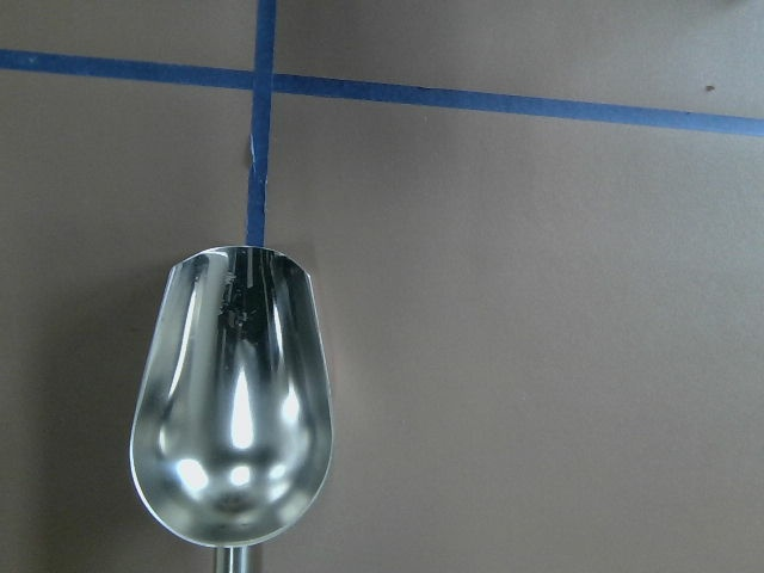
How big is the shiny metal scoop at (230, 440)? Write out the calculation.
Physical size: about 15.3 cm
Endpoints: (230, 247), (230, 547)
Size in the image = 547 - 247 = 300 px
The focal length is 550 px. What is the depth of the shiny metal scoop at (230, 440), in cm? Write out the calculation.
Distance from the camera = focal length * physical size / size in the image = 550 * 15.3 / 300 = 28.1 cm
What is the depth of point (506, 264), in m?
0.320
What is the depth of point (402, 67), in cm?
30.7
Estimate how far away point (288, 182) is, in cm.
30.4
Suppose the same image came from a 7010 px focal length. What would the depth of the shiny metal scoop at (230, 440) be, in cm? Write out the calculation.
Distance from the camera = focal length * physical size / size in the image = 7010 * 15.3 / 300 = 357.5 cm
